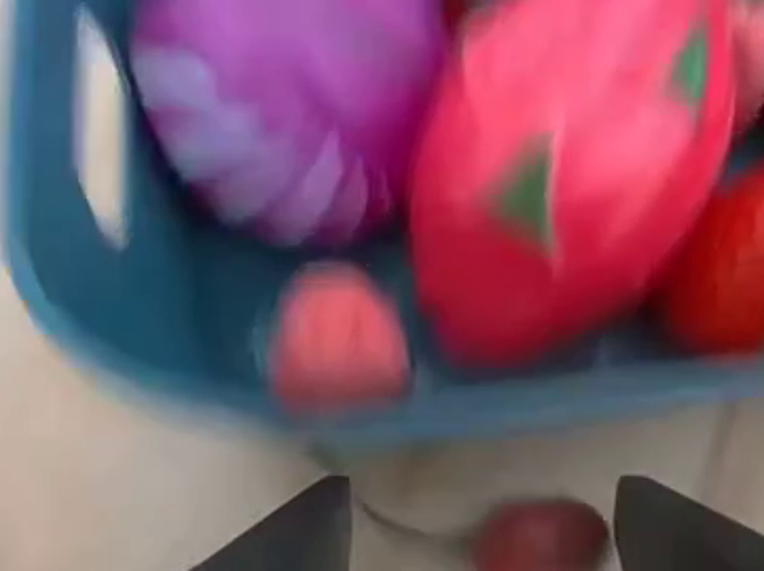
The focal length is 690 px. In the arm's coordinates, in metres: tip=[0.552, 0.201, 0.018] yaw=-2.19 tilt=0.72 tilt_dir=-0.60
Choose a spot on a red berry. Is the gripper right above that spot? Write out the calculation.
Red berry: pixel (540, 546)
Spot straight below the gripper: (492, 504)
Offset right in the image: about 0.007 m
Offset up in the image: about -0.007 m
Image right, in the arm's axes = (cos(yaw), sin(yaw)) = (cos(-2.19), sin(-2.19)) = (-0.580, -0.814)
Image up, in the arm's axes = (-sin(yaw), cos(yaw)) = (0.814, -0.580)
Move = offset right * image right + offset up * image up = 0.007 * (-0.580, -0.814) + (-0.007) * (0.814, -0.580) = (-0.010, -0.002) m
New position = tip + move = (0.552, 0.201) + (-0.010, -0.002) = (0.542, 0.199) m
Distance to move = sqrt((-0.010)^2 + (-0.002)^2) = 0.010 m
Lined up (within 0.02 m)? 0.010 < 0.02, so yes
